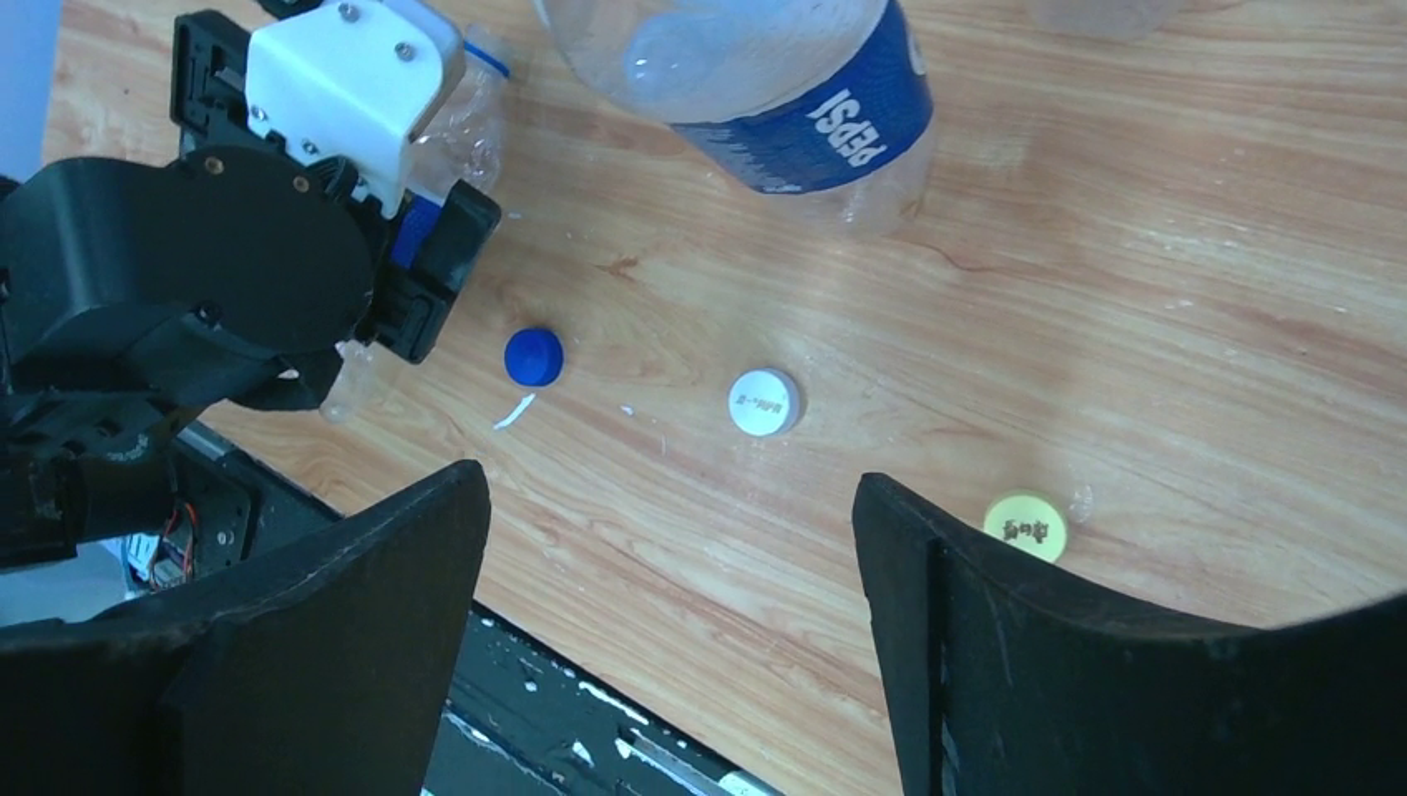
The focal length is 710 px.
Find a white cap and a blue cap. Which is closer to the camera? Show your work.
White cap: at (764, 398), depth ≈ 31.1 cm
Blue cap: at (535, 355), depth ≈ 36.4 cm
Depths: 31.1 < 36.4
Closer to the camera: white cap
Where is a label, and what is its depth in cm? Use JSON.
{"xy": [813, 145], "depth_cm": 20.3}
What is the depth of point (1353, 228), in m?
0.234
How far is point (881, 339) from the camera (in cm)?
30.1
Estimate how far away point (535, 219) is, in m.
0.379
